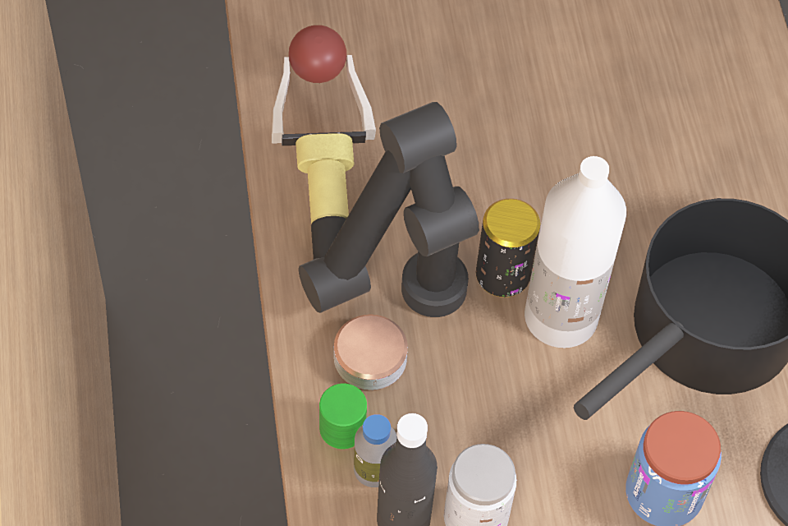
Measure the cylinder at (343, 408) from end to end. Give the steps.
Physical size ≈ 7.5 cm
Opposite edges: (343, 384), (343, 448)
Apparent size = 448 − 384 = 64 px
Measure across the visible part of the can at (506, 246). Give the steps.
Physical size ≈ 6.4 cm
Opposite edges: (479, 243), (534, 251)
Apparent size = √((534 − 479)² + (251 − 243)²) = 56 px
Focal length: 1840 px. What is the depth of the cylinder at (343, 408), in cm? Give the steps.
Depth = focal length × physical size / apparent size = 1840 × 7.5 / 64 = 215.6 cm
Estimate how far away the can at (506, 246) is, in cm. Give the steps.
Depth = focal length × physical size / apparent size = 1840 × 6.4 / 56 = 210.3 cm
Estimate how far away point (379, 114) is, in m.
2.322
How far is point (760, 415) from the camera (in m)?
2.121
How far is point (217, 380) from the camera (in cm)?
315.3
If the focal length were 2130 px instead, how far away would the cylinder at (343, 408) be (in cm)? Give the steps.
Depth = focal length × physical size / apparent size = 2130 × 7.5 / 64 = 249.6 cm
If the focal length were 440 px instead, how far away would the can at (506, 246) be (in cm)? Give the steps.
Depth = focal length × physical size / apparent size = 440 × 6.4 / 56 = 50.3 cm
